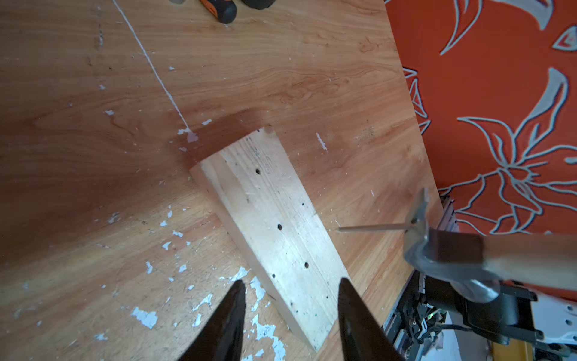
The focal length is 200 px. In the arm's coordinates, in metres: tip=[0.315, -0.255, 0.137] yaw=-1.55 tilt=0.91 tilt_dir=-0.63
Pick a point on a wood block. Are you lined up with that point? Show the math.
Wood block: at (247, 177)
Going straight down, the gripper lands at: (213, 256)
Gap right in the picture: about 0.010 m
Gap up in the picture: about 0.065 m
Picture right, in the arm's axes = (cos(yaw), sin(yaw)) = (cos(-1.55), sin(-1.55)) = (0.021, -1.000)
Picture up, in the arm's axes = (-sin(yaw), cos(yaw)) = (1.000, 0.021)
Move = gap right * picture right + gap up * picture up = 0.010 * (0.021, -1.000) + 0.065 * (1.000, 0.021) = (0.065, -0.009) m
Goal = tip + move = (0.315, -0.255) + (0.065, -0.009) = (0.380, -0.264) m
Distance to move = sqrt(0.065^2 + (-0.009)^2) = 0.066 m
Lined up (within 0.02 m)? 0.066 >= 0.02, so no
